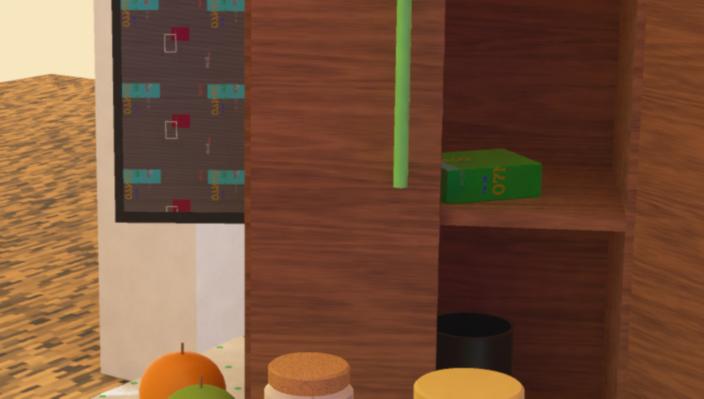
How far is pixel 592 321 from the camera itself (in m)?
1.517

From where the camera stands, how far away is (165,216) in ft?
5.426

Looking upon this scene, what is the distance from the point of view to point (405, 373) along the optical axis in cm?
133.0

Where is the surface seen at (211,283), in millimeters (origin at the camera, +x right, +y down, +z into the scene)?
(-292, 175, 3456)

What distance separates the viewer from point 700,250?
48.69 inches

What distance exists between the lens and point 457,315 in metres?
1.473

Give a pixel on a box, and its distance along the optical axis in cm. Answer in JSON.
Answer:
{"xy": [488, 176], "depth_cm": 133.7}

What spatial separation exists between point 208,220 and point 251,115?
37.7 centimetres

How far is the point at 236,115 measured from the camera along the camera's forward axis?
5.355ft

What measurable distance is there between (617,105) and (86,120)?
5293 mm

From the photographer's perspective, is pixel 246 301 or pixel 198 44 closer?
pixel 246 301

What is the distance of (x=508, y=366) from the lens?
4.677ft

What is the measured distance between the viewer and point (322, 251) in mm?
1314

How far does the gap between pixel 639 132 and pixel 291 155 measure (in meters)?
0.270

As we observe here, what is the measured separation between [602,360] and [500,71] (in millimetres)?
282

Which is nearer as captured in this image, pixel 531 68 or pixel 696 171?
pixel 696 171

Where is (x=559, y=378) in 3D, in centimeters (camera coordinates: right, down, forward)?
(19.1, 16.5, 153.2)

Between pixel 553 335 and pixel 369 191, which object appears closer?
pixel 369 191
